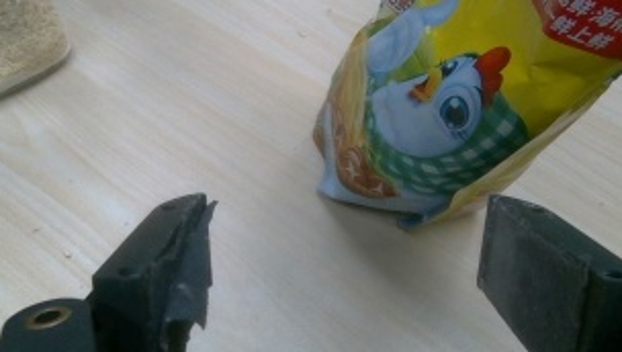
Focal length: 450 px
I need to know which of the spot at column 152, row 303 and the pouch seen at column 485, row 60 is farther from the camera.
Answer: the pouch seen at column 485, row 60
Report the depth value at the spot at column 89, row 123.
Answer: 20.4 centimeters
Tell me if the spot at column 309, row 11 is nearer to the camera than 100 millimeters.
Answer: no
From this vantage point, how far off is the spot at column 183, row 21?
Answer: 26.0 centimeters
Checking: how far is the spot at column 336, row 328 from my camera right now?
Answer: 16.4 centimeters
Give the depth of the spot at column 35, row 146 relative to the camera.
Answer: 19.2 centimeters
